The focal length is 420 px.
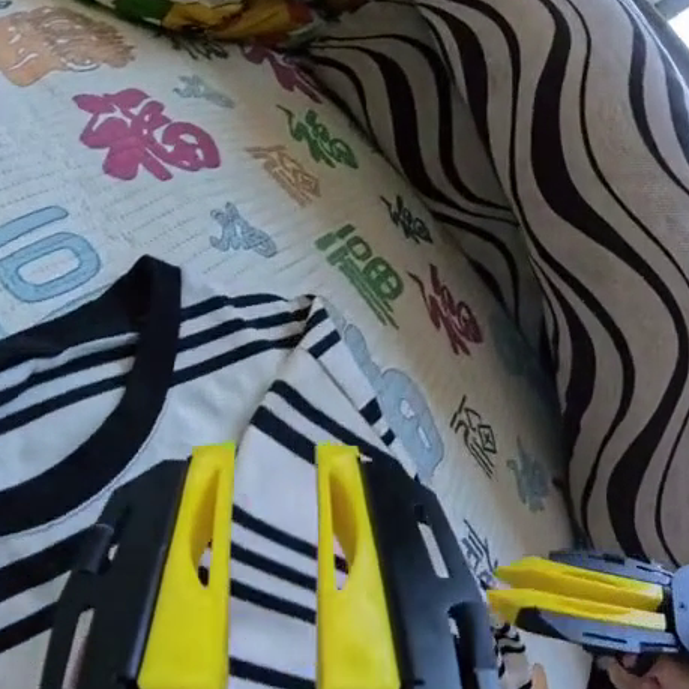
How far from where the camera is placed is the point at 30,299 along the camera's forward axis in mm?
187

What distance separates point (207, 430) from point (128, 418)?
0.045 m

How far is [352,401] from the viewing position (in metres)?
0.301

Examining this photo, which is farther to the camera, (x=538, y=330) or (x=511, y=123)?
(x=538, y=330)

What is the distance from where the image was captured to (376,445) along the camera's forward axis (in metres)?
0.293

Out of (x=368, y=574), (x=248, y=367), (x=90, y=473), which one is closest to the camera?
(x=368, y=574)

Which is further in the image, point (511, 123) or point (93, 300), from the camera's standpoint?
point (511, 123)

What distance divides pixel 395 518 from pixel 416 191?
22.89 inches

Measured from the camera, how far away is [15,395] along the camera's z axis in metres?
0.157

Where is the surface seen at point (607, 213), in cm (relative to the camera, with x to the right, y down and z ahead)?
(24.6, -13.1, 35.8)

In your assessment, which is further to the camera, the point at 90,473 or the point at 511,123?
the point at 511,123

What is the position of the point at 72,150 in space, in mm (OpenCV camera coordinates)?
(-188, -152, 256)

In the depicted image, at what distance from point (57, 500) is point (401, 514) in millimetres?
148

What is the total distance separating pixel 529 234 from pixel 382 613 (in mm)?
446

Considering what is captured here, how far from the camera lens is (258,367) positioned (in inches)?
10.25

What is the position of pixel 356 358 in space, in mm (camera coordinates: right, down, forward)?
(10, 10, 333)

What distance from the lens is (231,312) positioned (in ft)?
0.865

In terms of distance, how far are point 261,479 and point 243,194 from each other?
24.4 cm

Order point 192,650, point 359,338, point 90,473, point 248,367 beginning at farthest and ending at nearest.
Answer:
1. point 359,338
2. point 248,367
3. point 90,473
4. point 192,650

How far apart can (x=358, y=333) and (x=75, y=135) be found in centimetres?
27.4

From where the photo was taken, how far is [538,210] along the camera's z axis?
16.06 inches

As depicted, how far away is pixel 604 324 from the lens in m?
0.377

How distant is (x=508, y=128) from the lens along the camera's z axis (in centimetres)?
40.7
